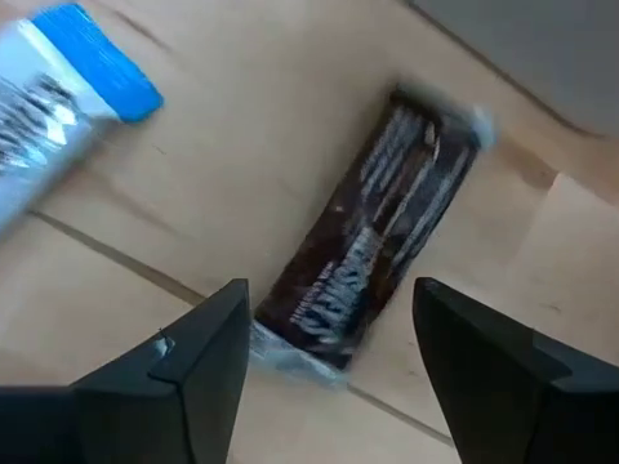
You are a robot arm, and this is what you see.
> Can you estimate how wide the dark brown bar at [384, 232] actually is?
0.028 meters
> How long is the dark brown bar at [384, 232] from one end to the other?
0.087 meters
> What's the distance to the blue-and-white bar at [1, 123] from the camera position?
0.097 meters
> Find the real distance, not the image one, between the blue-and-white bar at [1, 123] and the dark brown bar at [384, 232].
0.096 meters
